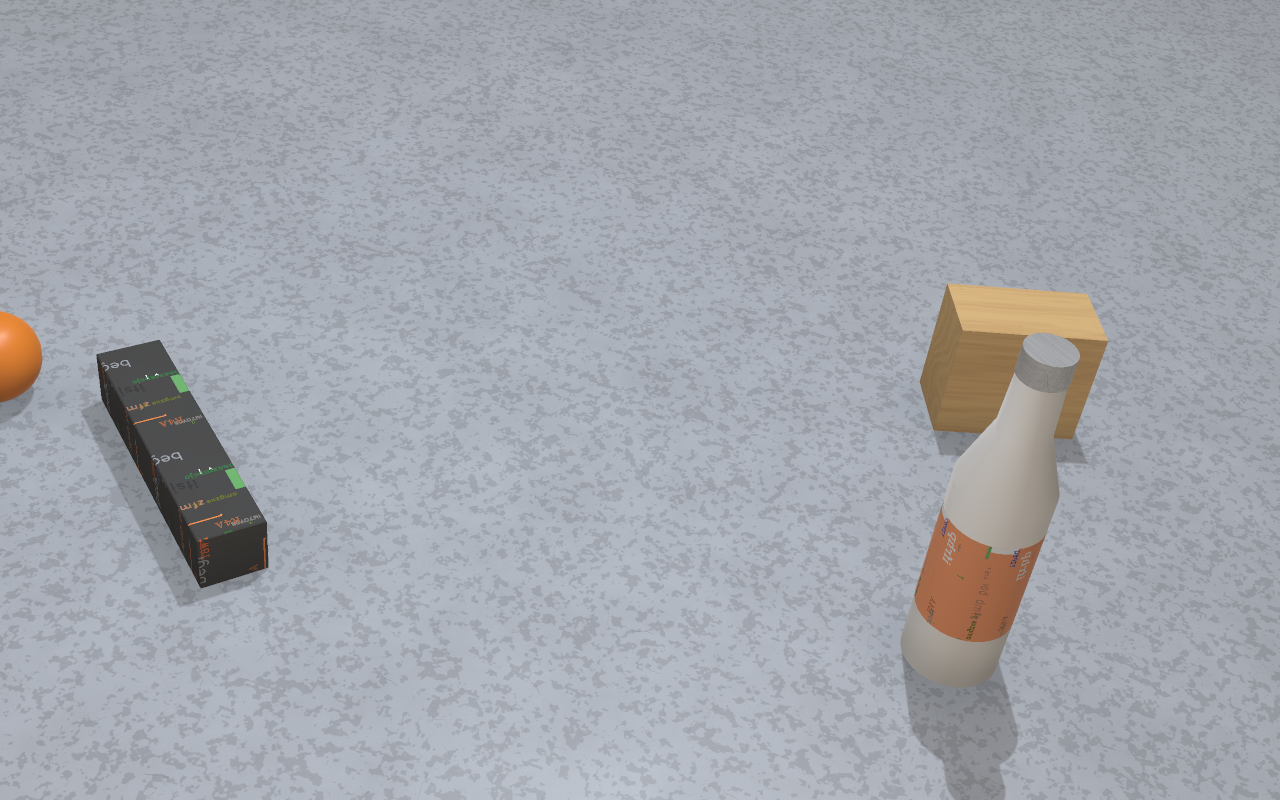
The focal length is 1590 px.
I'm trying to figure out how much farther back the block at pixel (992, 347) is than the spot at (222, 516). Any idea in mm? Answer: by 162 millimeters
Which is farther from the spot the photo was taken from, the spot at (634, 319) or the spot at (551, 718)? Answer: The spot at (634, 319) lies farther out.
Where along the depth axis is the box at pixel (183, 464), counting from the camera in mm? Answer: 970 millimeters from the camera.
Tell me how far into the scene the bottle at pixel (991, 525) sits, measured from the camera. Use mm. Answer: About 874 millimeters from the camera.
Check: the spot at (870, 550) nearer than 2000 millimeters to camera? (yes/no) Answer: Yes
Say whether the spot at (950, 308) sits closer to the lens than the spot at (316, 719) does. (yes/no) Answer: No
